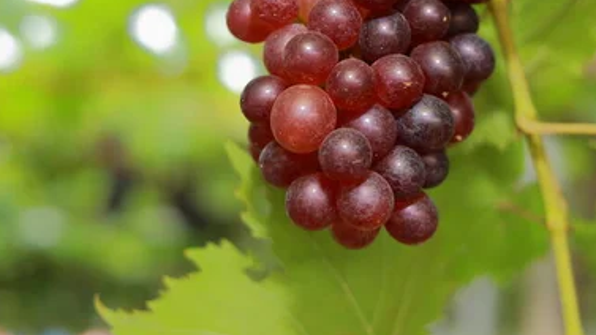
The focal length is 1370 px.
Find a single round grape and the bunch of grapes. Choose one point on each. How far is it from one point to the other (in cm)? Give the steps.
Single round grape: at (302, 117), depth: about 38.6 cm
Bunch of grapes: at (369, 33), depth: about 40.2 cm
Gap in the image plane: about 3.0 cm
Depth gap = 40.2 - 38.6 = 1.6 cm
Straight-line distance = sqrt(gap in the image plane^2 + depth gap^2) = sqrt(3.0^2 + 1.6^2) = 3.4 cm
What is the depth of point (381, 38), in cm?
39.9
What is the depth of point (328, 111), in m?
0.389
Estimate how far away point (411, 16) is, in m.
0.408
